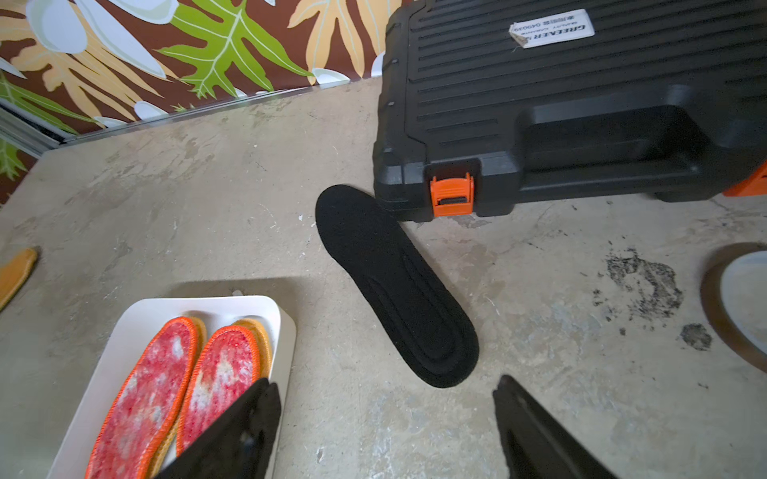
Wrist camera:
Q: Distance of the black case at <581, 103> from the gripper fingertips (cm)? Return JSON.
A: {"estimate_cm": 24.9}
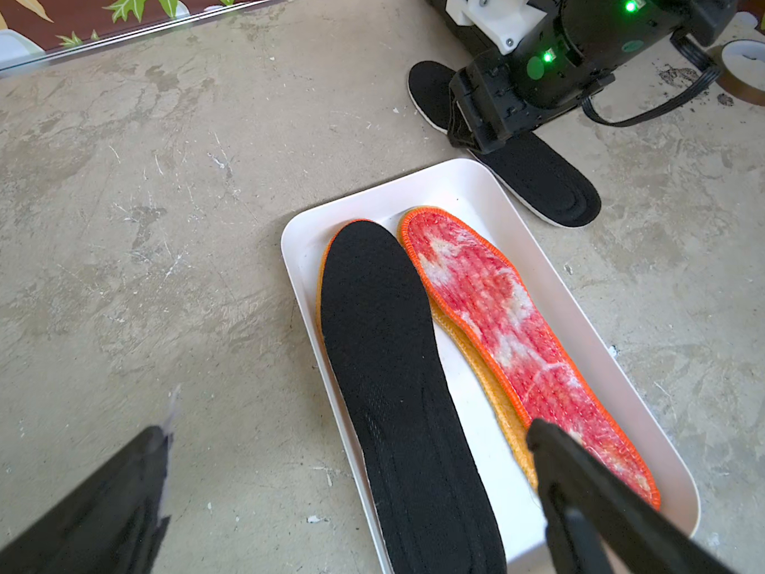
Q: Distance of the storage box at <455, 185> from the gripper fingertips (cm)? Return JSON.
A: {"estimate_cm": 28.6}
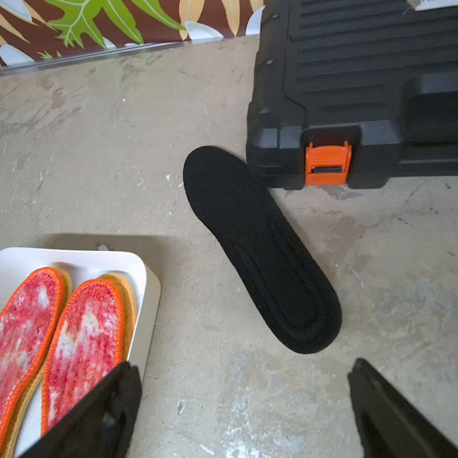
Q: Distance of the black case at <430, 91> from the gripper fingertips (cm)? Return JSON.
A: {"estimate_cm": 23.5}
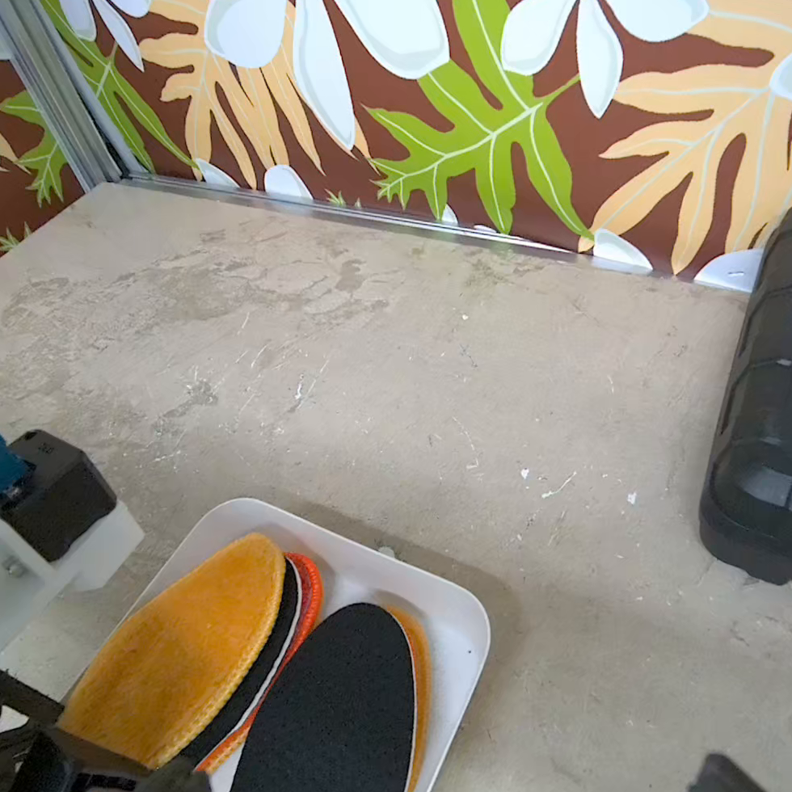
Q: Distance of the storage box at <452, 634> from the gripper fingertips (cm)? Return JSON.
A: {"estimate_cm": 21.9}
